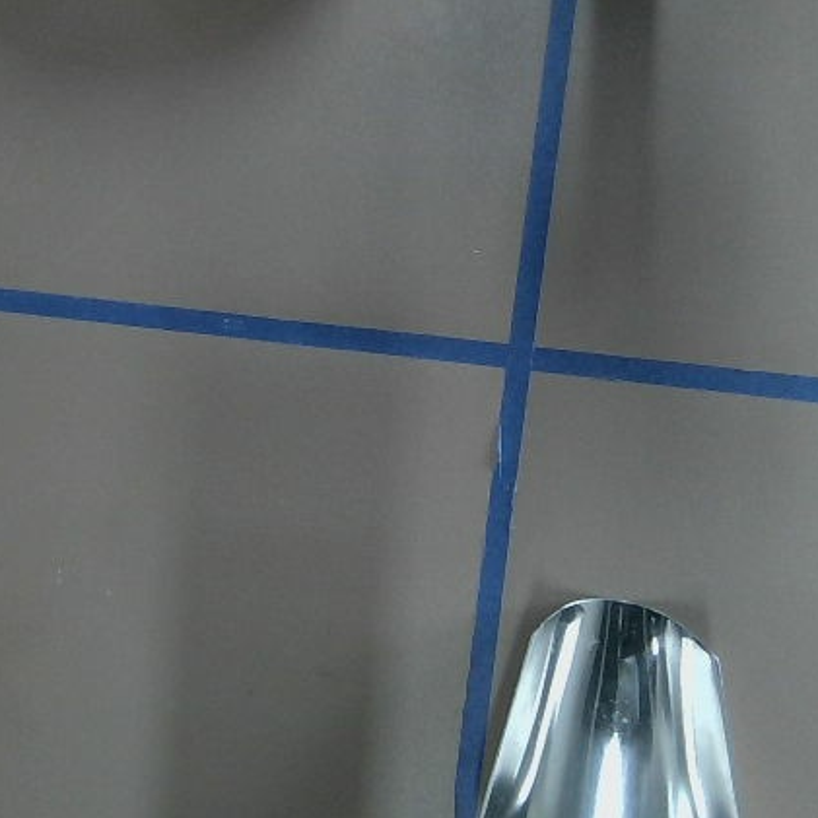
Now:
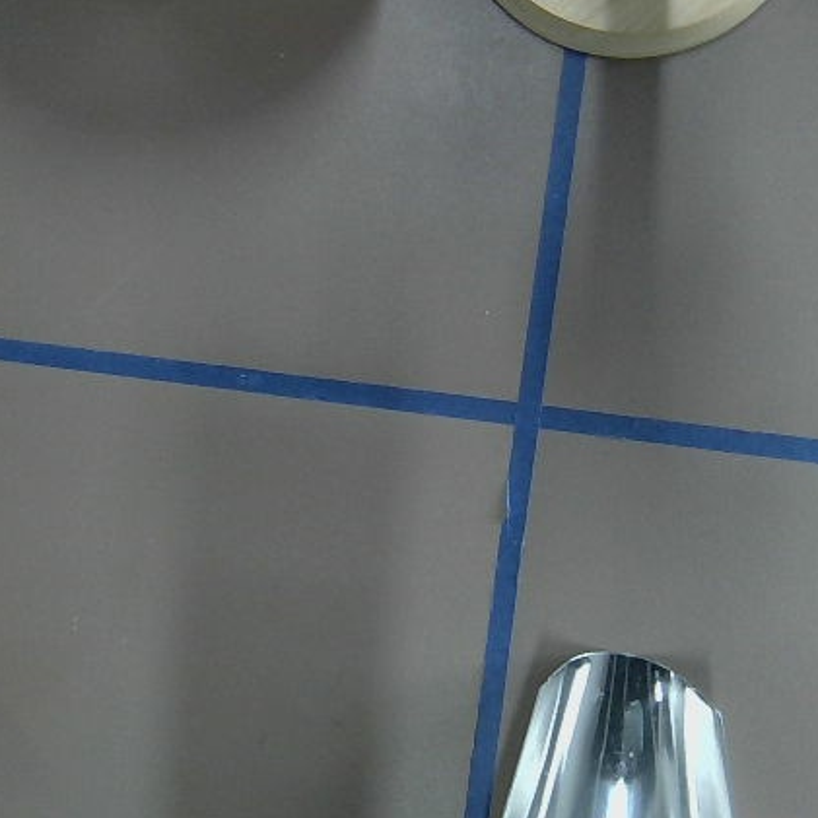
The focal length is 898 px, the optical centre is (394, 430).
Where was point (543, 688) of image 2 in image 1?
[535, 636]
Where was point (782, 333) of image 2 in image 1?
[783, 268]
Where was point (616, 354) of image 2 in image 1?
[611, 293]
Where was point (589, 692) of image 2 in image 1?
[583, 641]
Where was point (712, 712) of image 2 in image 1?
[709, 658]
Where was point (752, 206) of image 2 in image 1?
[752, 137]
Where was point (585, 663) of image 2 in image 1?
[578, 611]
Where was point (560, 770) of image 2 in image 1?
[553, 720]
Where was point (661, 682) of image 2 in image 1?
[657, 630]
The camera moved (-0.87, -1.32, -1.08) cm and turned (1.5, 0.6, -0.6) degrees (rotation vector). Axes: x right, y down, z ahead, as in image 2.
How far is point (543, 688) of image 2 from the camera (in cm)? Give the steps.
Match in image 1: (535, 636)
Lens distortion: small
With the camera's turn undone = (535, 636) rotated by (-1.5, -0.6, 0.6) degrees = (524, 662)
Shift in y = 662 − 688 = -26 px
Pixels from centre = 662 − 430 = 232 px
Depth = (focal length × move down − pixels from centre × move ahead) / shift = (898 × (-1.32) − 232 × (-1.08)) / (-26) = (-1185.36 − (-250.56)) / (-26) = -934.8 / (-26) = 36.0 cm
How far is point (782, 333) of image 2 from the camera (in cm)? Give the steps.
Match in image 1: (783, 268)
Lens distortion: small
With the camera's turn undone = (783, 268) rotated by (-1.5, -0.6, 0.6) degrees = (772, 297)
Shift in y = 297 − 333 = -36 px
Pixels from centre = 297 − 430 = -133 px
Depth = (focal length × move down − pixels from centre × move ahead) / shift = (898 × (-1.32) − (-133) × (-1.08)) / (-36) = (-1185.36 − 143.64) / (-36) = -1329 / (-36) = 36.9 cm
